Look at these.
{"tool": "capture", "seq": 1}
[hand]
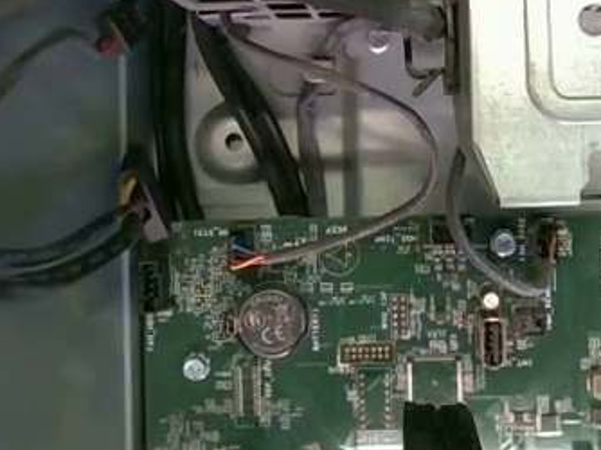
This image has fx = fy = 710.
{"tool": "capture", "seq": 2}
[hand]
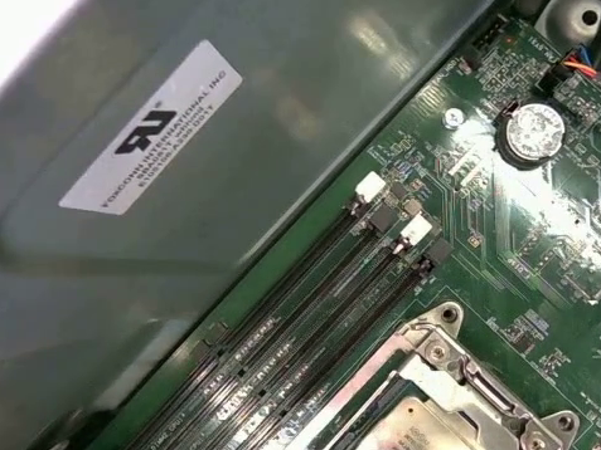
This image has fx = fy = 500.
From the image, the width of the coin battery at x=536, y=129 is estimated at 2 centimeters.
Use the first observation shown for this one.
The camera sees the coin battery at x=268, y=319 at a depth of 21 centimeters.
